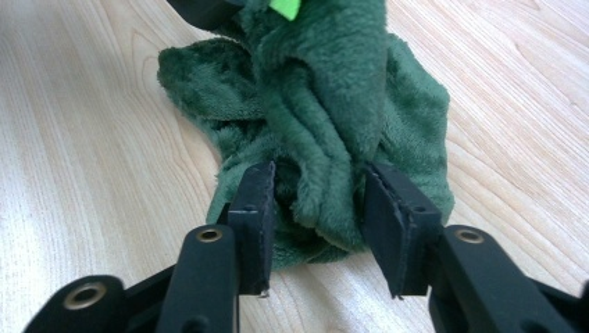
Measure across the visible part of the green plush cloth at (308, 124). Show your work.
Actual size ≈ 10.8 cm
Endpoints: (221, 154), (434, 81)
Size in pixels = √((434 - 221)² + (154 - 81)²) = 225 px
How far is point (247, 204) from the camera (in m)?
0.08
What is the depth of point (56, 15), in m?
0.22
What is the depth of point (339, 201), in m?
0.09
